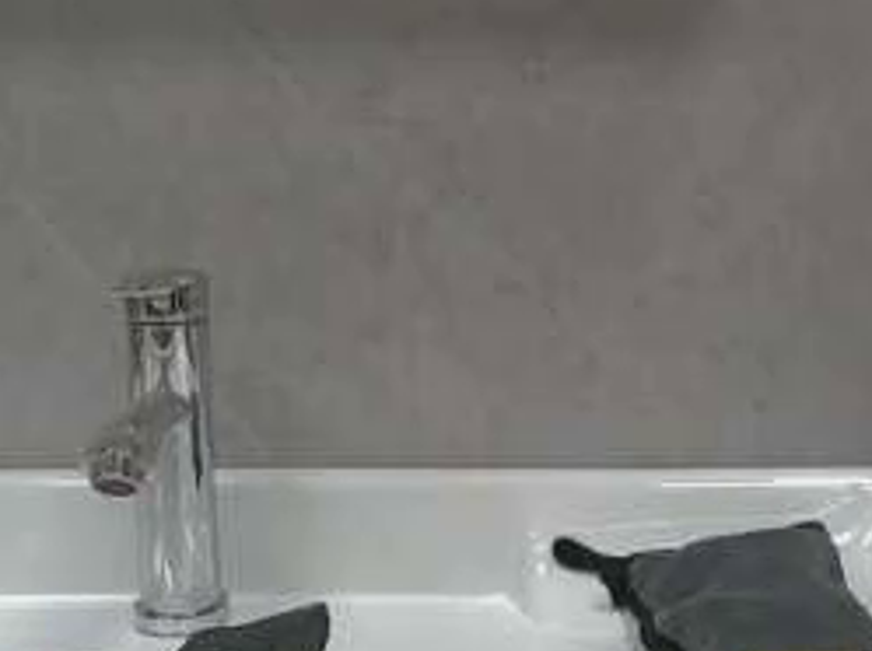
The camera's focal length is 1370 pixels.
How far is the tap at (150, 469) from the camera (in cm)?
73.1
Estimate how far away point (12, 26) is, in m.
0.763
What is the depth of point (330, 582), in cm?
77.5
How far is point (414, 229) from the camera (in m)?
0.790
